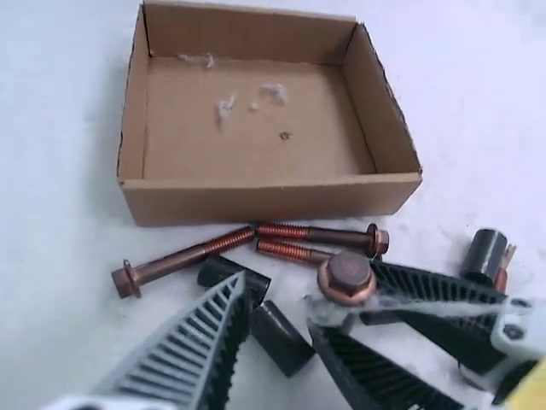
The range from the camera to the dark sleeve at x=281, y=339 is 18.2 cm.
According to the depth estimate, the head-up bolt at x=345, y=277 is 13.7 cm from the camera.
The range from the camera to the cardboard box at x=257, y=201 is 20.6 cm.
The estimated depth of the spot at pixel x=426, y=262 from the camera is 23.8 cm.
